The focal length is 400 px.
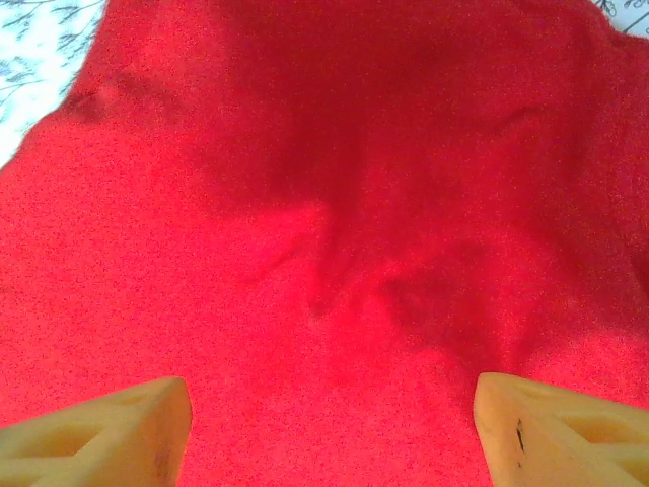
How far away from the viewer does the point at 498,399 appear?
0.269 feet

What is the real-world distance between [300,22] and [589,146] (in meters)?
0.11

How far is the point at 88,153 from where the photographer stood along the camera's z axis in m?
0.17

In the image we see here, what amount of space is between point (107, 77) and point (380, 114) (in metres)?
0.12

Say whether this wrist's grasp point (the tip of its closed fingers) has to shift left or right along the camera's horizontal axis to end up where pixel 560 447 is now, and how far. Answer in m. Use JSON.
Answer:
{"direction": "right", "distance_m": 0.035}

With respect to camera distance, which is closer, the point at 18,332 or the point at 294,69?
the point at 294,69

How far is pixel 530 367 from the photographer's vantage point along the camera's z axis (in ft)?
0.44

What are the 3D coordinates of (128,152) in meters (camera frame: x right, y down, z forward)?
(-0.084, -0.038, 0.166)

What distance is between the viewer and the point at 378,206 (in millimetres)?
150

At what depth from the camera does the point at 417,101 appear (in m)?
0.15

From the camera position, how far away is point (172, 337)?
17.9 centimetres

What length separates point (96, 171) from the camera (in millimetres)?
175

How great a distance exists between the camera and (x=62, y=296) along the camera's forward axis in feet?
0.64

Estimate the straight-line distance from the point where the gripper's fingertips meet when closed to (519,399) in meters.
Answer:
0.04

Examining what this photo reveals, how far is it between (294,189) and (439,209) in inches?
2.17

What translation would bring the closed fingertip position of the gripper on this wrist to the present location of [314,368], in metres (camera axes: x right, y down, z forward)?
(-0.006, 0.014, 0.064)

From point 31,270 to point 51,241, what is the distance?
0.02m

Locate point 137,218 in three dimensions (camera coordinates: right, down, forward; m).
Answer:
(-0.085, -0.011, 0.176)

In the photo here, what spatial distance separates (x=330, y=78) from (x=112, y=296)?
0.459ft

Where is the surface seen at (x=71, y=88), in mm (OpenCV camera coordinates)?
(-120, -72, 183)

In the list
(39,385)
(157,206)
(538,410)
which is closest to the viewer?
(538,410)

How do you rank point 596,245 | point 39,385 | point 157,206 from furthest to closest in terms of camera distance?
point 39,385 > point 157,206 > point 596,245

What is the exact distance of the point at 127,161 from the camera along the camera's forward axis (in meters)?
0.17

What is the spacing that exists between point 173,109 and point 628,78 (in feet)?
0.54

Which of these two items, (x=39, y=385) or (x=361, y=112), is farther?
(x=39, y=385)

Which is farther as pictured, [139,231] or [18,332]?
[18,332]

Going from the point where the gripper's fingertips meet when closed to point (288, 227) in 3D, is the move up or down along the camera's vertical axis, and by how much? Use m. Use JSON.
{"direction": "up", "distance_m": 0.042}
